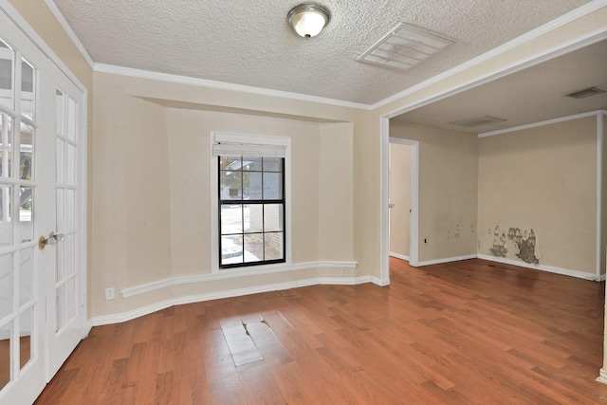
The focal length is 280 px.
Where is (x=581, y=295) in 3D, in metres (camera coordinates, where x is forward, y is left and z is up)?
(3.52, -3.53, -1.18)

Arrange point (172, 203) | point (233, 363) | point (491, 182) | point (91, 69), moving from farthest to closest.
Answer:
point (491, 182), point (172, 203), point (91, 69), point (233, 363)

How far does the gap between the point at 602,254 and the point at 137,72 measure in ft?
21.6

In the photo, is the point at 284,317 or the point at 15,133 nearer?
the point at 15,133

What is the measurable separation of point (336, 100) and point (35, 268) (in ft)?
11.2

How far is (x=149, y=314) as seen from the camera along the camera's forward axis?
2932 mm

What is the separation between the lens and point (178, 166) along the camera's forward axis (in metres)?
3.23

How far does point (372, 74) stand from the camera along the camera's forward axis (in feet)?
9.77

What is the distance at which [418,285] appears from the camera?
12.9ft

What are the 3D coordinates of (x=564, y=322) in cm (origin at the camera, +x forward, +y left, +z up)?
(277, -261, -119)

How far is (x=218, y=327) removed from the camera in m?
2.67

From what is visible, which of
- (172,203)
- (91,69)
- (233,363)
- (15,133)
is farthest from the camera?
(172,203)

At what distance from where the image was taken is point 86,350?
2260 mm

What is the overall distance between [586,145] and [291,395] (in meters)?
5.52

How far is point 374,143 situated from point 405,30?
189cm

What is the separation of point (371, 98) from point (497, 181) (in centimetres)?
348

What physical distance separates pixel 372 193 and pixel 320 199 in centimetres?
77

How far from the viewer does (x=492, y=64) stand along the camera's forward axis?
249 cm

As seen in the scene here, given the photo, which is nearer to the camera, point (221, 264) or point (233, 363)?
point (233, 363)

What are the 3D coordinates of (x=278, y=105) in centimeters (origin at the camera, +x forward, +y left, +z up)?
(344, 31, 120)

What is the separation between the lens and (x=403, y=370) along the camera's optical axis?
2.02m

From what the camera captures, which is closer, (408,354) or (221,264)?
(408,354)

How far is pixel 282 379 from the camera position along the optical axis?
192 cm
